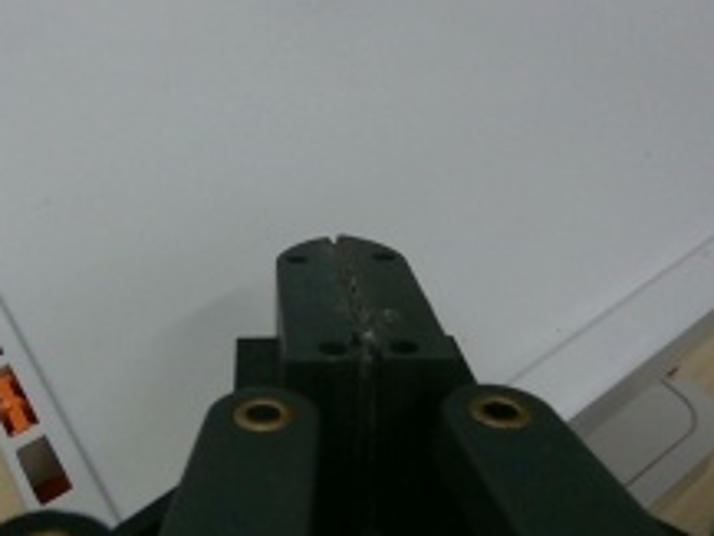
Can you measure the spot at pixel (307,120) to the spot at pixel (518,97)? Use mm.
About 48 mm.
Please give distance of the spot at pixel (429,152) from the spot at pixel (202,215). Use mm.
About 49 mm.
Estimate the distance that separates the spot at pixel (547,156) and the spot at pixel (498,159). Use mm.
About 10 mm.
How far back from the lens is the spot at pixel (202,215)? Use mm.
About 133 mm.
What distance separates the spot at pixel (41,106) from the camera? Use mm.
About 153 mm.
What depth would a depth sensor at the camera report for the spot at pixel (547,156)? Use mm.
About 150 mm.
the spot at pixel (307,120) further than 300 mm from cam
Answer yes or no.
No.
